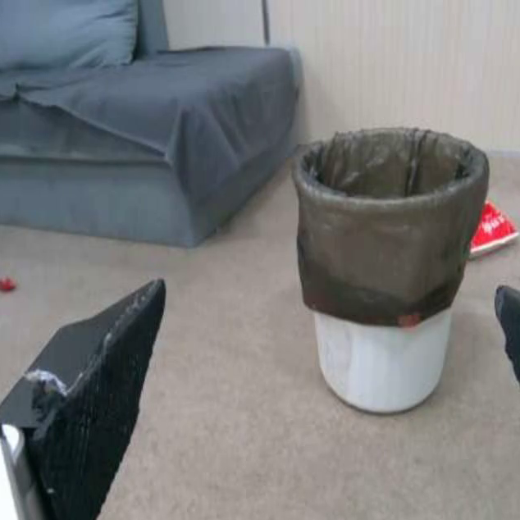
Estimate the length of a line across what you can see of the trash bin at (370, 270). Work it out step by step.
Physical size: about 20.9 cm
Opposite edges: (299, 270), (463, 270)
Size in pixels = 463 - 299 = 164 px
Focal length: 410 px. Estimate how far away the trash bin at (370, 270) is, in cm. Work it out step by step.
Distance = focal length * physical size / size in pixels = 410 * 20.9 / 164 = 52.2 cm
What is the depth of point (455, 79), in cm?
135.7
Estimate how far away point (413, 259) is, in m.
0.460
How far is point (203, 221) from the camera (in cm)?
104.6
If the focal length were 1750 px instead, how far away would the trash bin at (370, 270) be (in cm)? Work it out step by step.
Distance = focal length * physical size / size in pixels = 1750 * 20.9 / 164 = 223.0 cm
